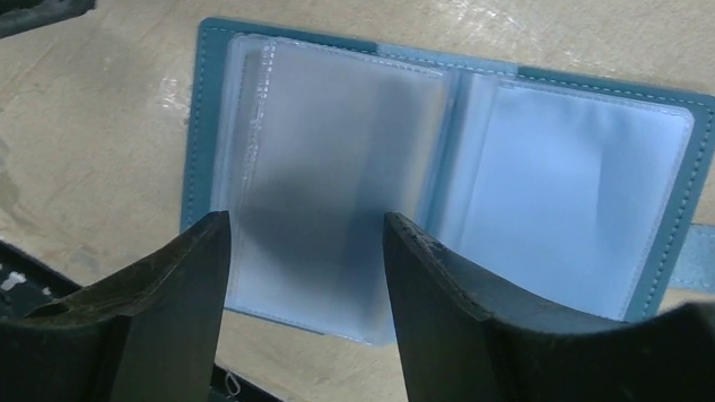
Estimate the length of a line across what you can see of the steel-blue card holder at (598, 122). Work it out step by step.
True span ≈ 15.8 cm
Opposite edges: (186, 164), (681, 241)
Span in the image = √((681 − 186)² + (241 − 164)²) = 501 px
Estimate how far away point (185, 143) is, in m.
0.171
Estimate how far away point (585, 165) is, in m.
0.141
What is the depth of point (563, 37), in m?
0.145
